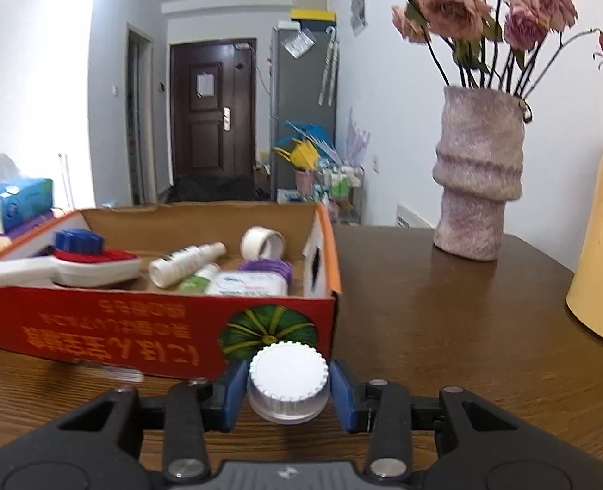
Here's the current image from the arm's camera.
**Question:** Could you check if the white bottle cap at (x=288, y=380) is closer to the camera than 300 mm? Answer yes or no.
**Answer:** yes

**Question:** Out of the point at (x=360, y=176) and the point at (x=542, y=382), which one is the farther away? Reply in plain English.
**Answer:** the point at (x=360, y=176)

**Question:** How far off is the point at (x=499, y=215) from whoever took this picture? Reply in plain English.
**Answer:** Roughly 436 mm.

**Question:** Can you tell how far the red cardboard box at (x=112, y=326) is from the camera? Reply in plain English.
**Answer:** I'd say 196 mm.

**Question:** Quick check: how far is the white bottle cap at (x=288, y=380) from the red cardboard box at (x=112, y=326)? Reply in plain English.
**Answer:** The distance is about 139 mm.

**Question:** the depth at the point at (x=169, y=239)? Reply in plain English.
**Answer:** 416 mm or so.

